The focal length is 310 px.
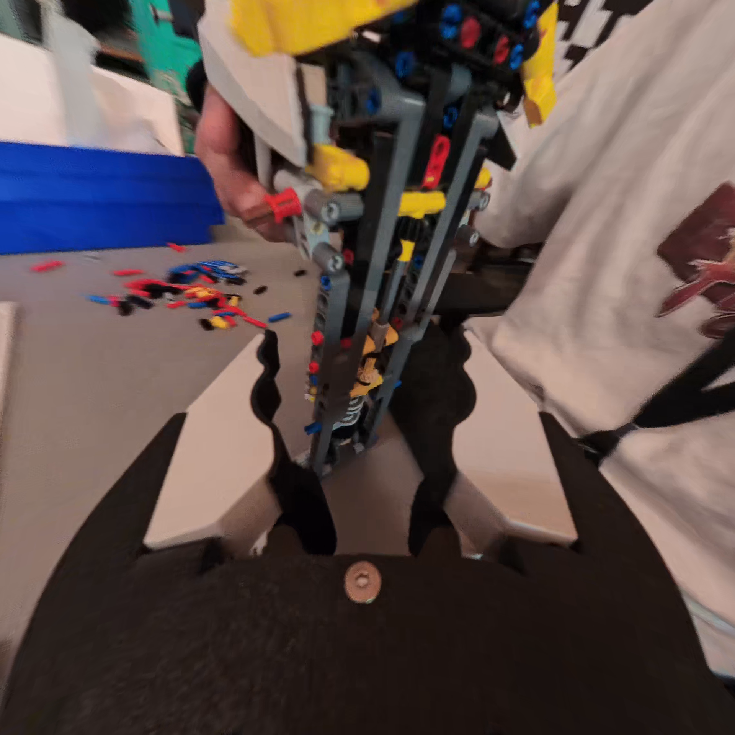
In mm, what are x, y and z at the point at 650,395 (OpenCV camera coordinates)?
(202, 20, 219)

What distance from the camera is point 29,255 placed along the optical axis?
31.6 centimetres

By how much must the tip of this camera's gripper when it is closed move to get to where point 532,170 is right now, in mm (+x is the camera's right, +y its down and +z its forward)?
(169, -188, 164)

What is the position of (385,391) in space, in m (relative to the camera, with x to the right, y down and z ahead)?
(0.010, 0.014, 0.175)

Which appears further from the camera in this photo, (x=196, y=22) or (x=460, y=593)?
(x=196, y=22)

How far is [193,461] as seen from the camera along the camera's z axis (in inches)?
2.93

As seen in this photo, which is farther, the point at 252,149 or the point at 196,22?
the point at 252,149

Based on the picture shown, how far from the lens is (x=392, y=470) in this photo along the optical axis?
0.767 feet

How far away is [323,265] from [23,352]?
0.939 ft

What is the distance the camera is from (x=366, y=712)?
3.8 cm

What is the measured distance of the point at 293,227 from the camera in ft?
0.323

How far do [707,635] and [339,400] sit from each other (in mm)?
327

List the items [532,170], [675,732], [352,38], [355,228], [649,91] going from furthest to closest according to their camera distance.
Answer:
[532,170] → [649,91] → [355,228] → [352,38] → [675,732]

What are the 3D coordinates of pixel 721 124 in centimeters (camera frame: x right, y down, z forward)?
(22.4, -15.4, 19.6)

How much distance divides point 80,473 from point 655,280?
40.2 cm

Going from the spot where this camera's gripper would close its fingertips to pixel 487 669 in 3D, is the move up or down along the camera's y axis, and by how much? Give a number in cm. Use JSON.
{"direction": "down", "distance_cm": 5.5}

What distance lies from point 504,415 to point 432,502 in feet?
0.491

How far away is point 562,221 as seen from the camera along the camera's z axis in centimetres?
29.4

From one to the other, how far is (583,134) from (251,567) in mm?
399

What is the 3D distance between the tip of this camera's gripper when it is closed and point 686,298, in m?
0.221

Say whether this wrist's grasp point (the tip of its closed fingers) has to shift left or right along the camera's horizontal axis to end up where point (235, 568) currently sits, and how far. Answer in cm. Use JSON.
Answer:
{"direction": "left", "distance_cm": 2.2}

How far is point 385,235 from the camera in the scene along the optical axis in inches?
3.82

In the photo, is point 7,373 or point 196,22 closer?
point 196,22

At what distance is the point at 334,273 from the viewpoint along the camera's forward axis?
10.0 centimetres

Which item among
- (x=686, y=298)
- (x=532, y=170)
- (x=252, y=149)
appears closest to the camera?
(x=252, y=149)

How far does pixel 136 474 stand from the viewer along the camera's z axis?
71 millimetres
